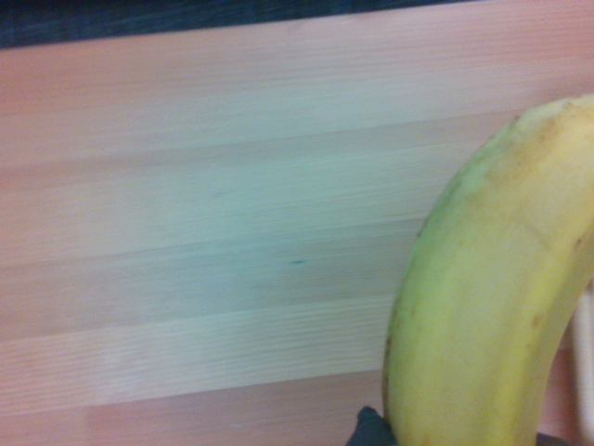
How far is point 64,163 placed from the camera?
34.2cm

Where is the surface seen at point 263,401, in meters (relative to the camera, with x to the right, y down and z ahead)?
(-0.021, 0.109, 0.333)

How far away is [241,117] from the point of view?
1.144 feet

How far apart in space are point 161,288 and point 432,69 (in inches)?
8.48

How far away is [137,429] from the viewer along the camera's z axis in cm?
33.0

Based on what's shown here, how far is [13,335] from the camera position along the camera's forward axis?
1.096ft

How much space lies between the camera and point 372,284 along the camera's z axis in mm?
339

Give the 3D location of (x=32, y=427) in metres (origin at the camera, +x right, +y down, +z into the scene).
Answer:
(-0.154, 0.122, 0.329)

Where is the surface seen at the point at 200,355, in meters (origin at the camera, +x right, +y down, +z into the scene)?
(-0.058, 0.082, 0.335)

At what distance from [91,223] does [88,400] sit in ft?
0.340

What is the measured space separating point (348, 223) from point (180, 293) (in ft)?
0.358

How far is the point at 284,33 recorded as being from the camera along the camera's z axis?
1.163ft

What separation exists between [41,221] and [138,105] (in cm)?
9.1

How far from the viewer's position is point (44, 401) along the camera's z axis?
33.1cm

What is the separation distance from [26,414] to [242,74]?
0.239m

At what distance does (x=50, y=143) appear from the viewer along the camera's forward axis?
0.343 m

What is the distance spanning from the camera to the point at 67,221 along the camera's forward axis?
339mm
